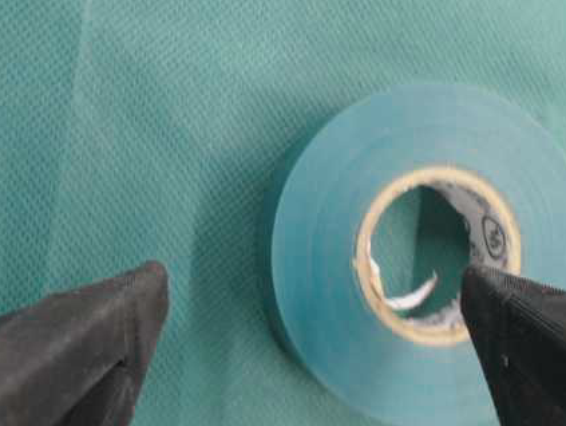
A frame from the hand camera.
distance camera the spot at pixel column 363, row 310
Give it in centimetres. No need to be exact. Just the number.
17
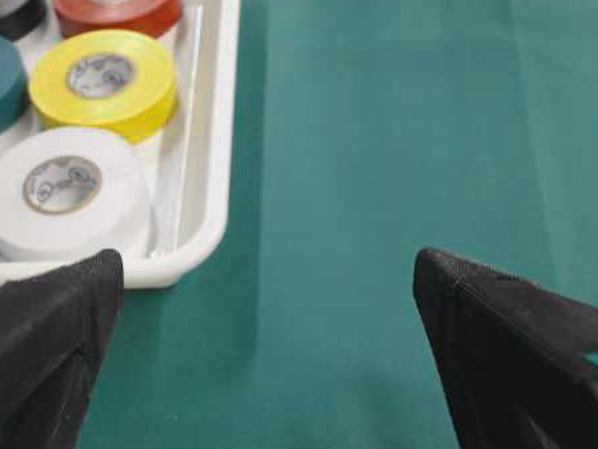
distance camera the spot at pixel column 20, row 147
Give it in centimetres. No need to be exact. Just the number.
39
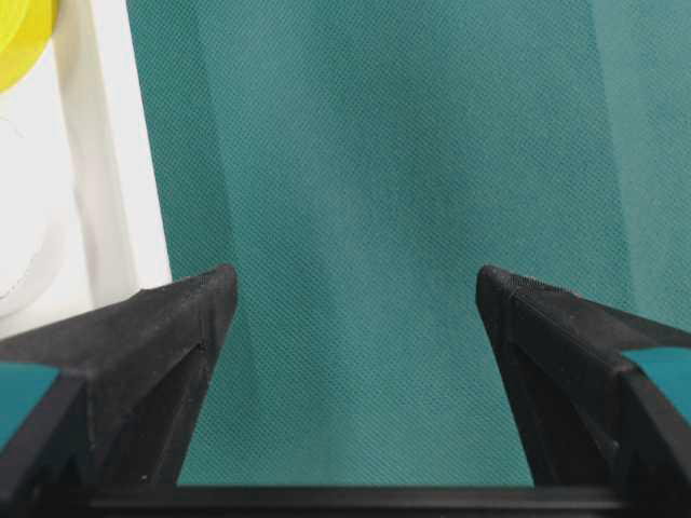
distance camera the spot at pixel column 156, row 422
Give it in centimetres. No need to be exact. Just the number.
13
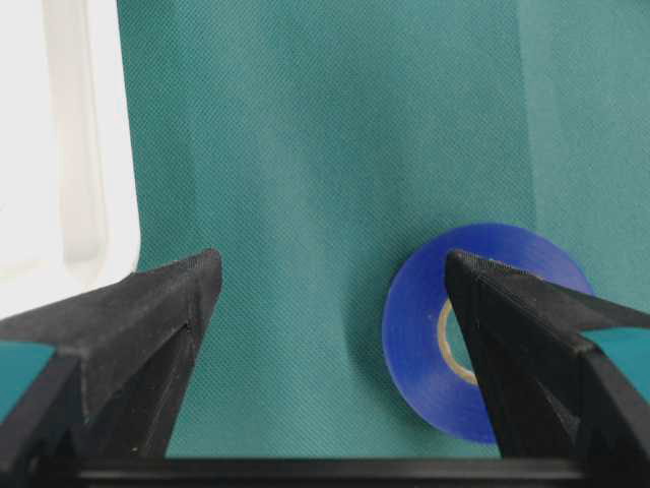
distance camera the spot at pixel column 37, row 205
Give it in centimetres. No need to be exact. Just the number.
23
